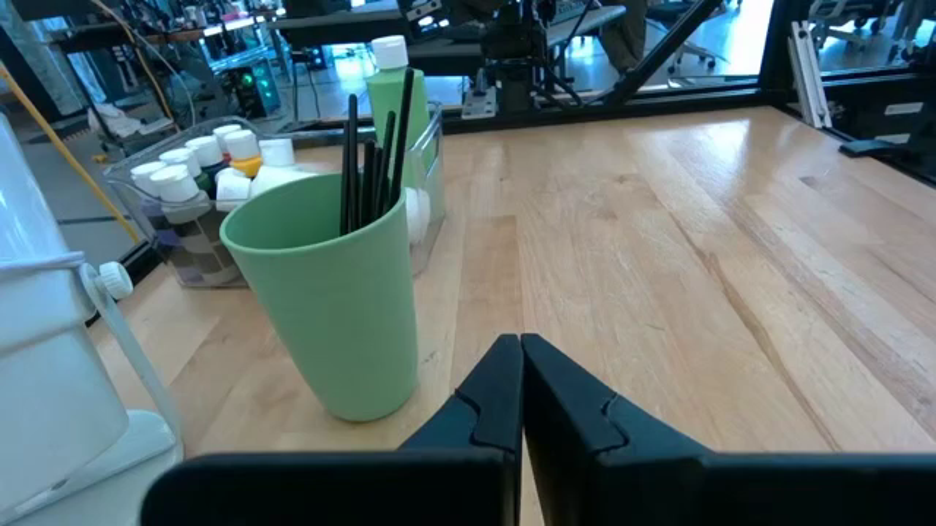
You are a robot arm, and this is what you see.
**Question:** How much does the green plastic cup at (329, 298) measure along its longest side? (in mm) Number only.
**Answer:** 138

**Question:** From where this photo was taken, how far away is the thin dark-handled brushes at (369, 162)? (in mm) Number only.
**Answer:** 248

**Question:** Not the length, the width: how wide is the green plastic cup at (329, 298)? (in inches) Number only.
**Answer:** 3.1

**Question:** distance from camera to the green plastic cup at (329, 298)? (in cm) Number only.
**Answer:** 21.6

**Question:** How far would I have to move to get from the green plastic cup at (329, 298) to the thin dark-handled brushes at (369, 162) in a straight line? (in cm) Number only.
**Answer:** 7.7

